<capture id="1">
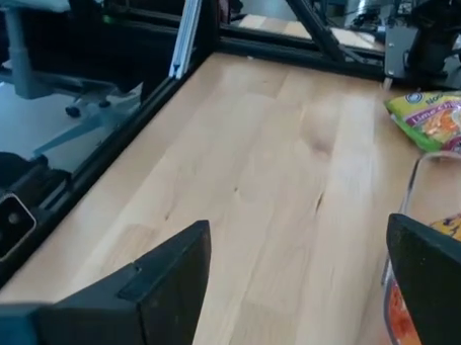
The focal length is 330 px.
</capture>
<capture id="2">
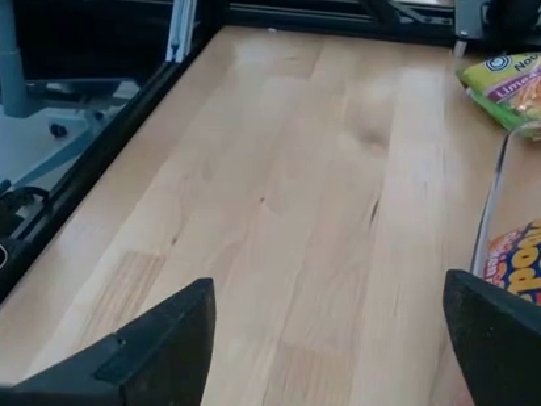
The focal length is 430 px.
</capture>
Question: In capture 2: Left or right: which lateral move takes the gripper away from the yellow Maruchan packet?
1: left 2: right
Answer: 1

